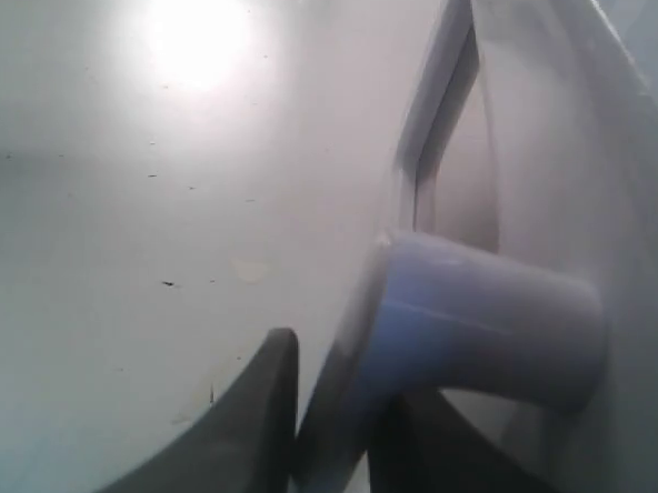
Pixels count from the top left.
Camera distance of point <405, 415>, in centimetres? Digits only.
8.4
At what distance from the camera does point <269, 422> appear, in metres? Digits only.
0.081
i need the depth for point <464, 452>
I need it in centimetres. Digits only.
7.4
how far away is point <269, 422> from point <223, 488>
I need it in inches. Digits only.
0.7
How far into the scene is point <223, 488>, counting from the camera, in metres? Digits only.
0.063
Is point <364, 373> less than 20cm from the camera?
yep
